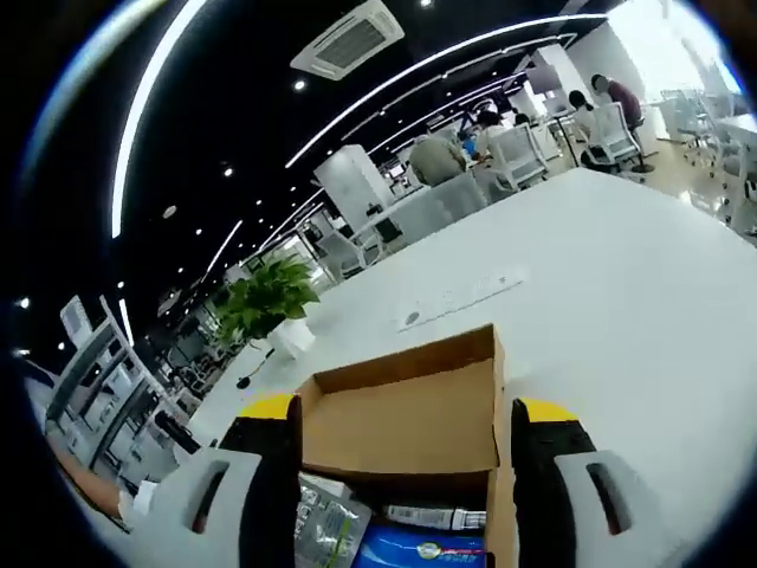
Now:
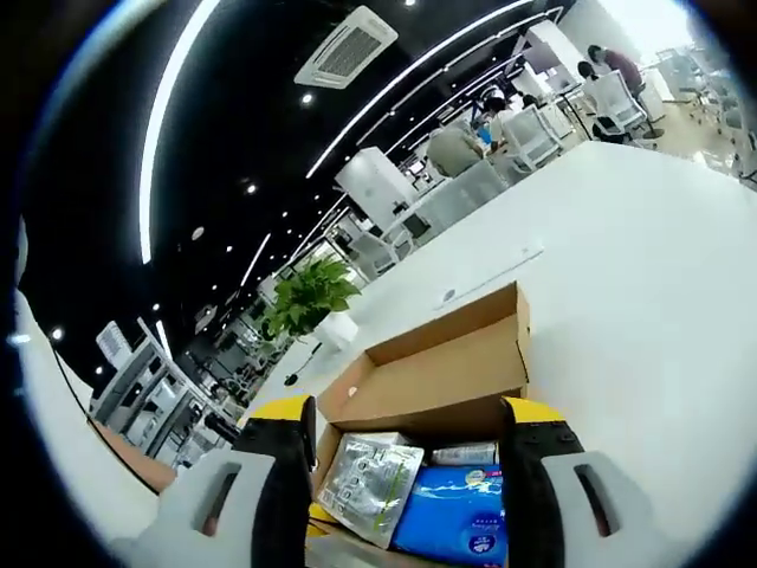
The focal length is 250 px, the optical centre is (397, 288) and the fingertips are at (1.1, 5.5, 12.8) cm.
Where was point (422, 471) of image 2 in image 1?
[370, 531]
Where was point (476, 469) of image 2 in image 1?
[428, 540]
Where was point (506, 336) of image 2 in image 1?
[476, 386]
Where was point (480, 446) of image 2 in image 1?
[435, 509]
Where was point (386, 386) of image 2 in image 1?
[335, 421]
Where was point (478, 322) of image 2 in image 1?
[445, 363]
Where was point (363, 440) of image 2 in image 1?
[306, 482]
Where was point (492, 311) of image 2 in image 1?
[463, 353]
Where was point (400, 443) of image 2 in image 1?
[346, 496]
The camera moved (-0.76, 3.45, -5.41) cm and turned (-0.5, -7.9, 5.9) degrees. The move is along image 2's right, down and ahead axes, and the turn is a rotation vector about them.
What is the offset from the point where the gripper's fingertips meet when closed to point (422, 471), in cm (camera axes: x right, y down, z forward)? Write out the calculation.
Same point in image 1: (370, 531)
Lens distortion: too large to triangulate
Depth ~ 19.2 cm
Right of the camera ~ 2.4 cm
Down from the camera ~ 17.6 cm
Offset = (right, down, depth) - fingertips = (2.4, 17.6, 19.2) - (1.1, 5.5, 12.8) = (1.3, 12.1, 6.4) cm
Would the fingertips close on that exact spot? no
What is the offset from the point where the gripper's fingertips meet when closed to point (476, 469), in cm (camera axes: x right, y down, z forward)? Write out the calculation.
Same point in image 1: (428, 540)
Lens distortion: too large to triangulate
Depth ~ 16.2 cm
Right of the camera ~ 6.6 cm
Down from the camera ~ 15.2 cm
Offset = (right, down, depth) - fingertips = (6.6, 15.2, 16.2) - (1.1, 5.5, 12.8) = (5.5, 9.7, 3.4) cm
Would the fingertips close on that exact spot? no
